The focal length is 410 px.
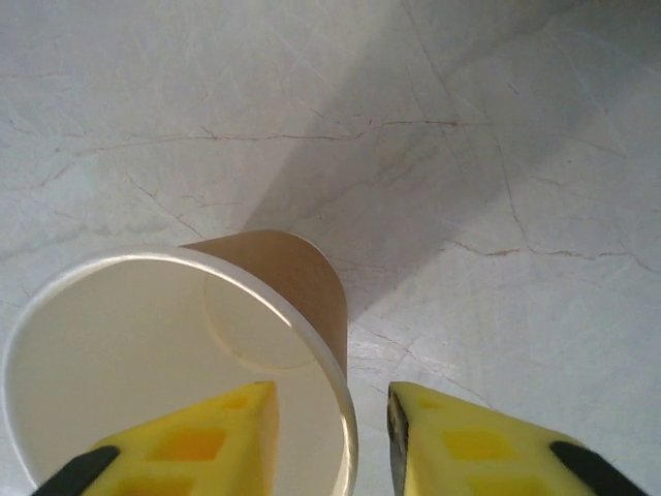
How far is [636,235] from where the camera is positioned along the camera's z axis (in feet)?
0.495

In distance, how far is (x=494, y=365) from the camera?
0.171 meters

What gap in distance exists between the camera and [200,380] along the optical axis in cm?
15.7

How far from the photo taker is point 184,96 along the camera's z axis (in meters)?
0.168

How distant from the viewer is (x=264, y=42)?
6.20 inches

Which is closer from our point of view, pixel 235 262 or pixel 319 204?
pixel 235 262

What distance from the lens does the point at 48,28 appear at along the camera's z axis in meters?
0.171

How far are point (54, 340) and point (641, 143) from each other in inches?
7.79

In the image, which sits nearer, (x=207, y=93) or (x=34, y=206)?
(x=207, y=93)

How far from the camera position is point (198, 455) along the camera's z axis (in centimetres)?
7.2

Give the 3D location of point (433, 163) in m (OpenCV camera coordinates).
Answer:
(0.042, -0.033, 0.157)

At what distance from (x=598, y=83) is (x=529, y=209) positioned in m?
0.049

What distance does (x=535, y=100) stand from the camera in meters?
0.146

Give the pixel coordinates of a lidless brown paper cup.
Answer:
(155, 341)

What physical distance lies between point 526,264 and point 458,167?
47 mm

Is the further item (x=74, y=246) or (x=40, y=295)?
(x=74, y=246)

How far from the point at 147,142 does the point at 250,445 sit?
0.490ft

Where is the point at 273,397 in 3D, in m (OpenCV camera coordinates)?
(-0.011, 0.031, 0.085)
